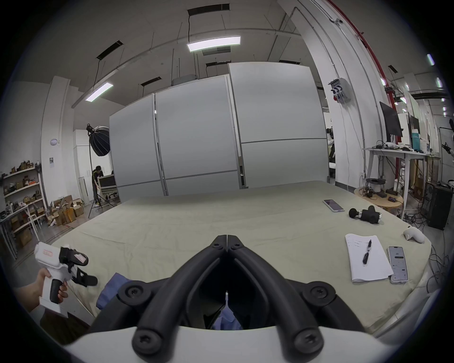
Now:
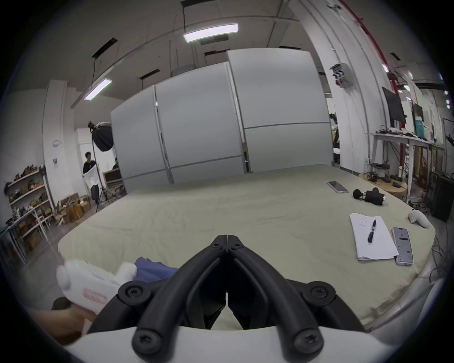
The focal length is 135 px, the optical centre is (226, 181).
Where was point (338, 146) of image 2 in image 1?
[333, 160]
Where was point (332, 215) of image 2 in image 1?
[328, 236]
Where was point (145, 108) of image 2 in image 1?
[144, 116]
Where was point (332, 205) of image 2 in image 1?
[328, 225]
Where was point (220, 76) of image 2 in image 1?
[220, 89]
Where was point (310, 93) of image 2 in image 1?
[307, 109]
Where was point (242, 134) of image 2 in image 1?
[238, 149]
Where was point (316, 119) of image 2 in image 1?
[313, 135]
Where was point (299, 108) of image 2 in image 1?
[296, 124]
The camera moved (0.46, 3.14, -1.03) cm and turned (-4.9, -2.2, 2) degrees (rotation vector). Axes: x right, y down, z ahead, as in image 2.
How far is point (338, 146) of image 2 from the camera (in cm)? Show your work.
Same point in image 1: (333, 160)
Lens distortion: too large to triangulate
Estimated depth ≈ 269.2 cm
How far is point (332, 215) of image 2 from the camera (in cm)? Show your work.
Same point in image 1: (328, 236)
Lens distortion: too large to triangulate
Estimated depth ≈ 38.9 cm
